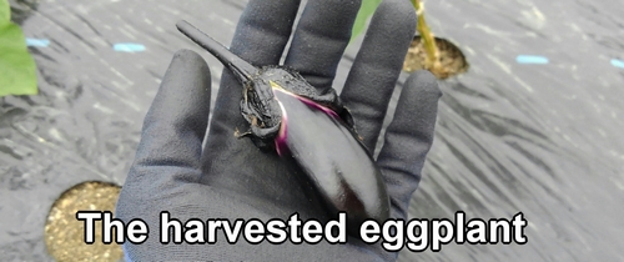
Depth-wise, of the eggplant stem and the point at <580, 36>, the nearer is the eggplant stem.
From the point at <580, 36> to the point at <489, 24> it is 2.2 inches.
The camera is separated from the eggplant at <306, 134> by 12.6 inches.
Along the camera's viewing axis, the point at <161, 51> is 17.5 inches out.
Relative to the camera, the point at <378, 29> sits at a depth of 13.9 inches.
